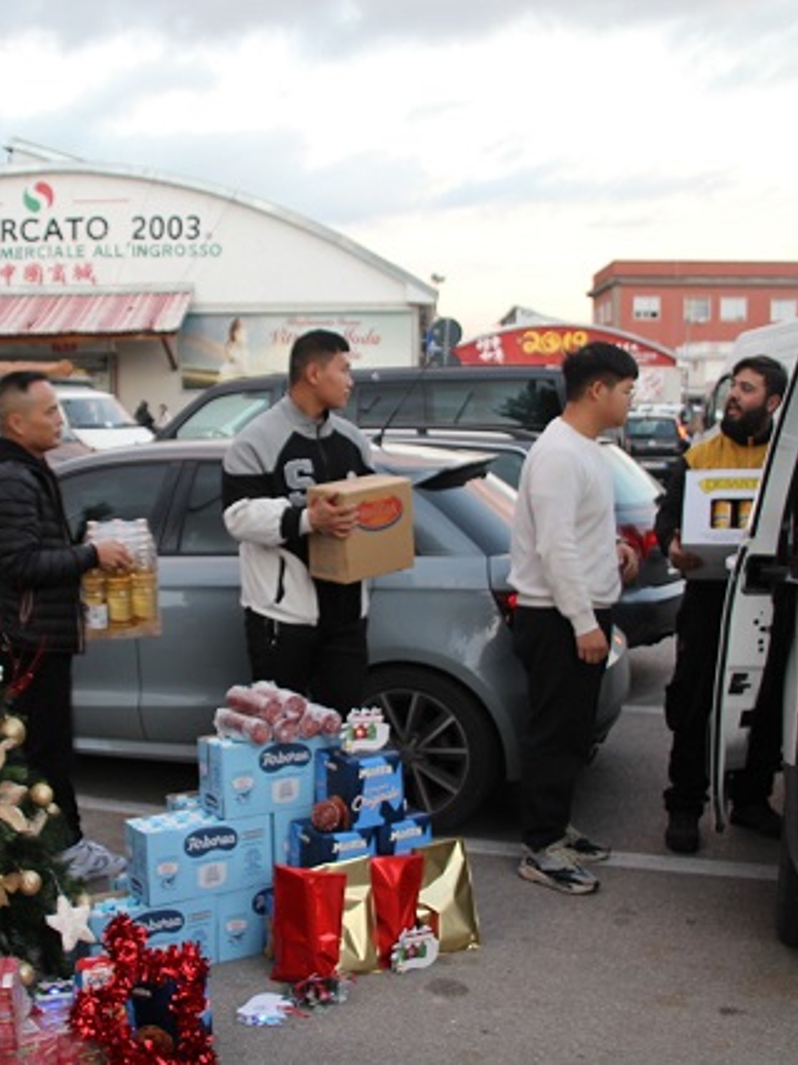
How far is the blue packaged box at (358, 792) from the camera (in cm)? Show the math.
Opposite edges: (315, 789), (405, 789)
Actual size ~ 29.5 cm
Size in pixels = 405 - 315 = 90 px
Focal length ~ 1270 px
Distance from the camera = focal length * actual size / size in pixels = 1270 * 29.5 / 90 = 416.3 cm
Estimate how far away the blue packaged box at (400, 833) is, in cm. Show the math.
Opposite edges: (375, 846), (431, 823)
Actual size ~ 20.2 cm
Size in pixels = sqrt((431 - 375)**2 + (846 - 823)**2) = 61 px
Distance from the camera = focal length * actual size / size in pixels = 1270 * 20.2 / 61 = 420.6 cm
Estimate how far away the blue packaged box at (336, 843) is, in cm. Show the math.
Opposite edges: (287, 841), (375, 850)
Actual size ~ 28.4 cm
Size in pixels = sqrt((375 - 287)**2 + (850 - 841)**2) = 88 px
Distance from the camera = focal length * actual size / size in pixels = 1270 * 28.4 / 88 = 409.9 cm
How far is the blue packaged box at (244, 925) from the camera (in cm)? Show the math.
Opposite edges: (244, 889), (244, 959)
Actual size ~ 23.1 cm
Size in pixels = 959 - 889 = 70 px
Distance from the camera = focal length * actual size / size in pixels = 1270 * 23.1 / 70 = 419.1 cm
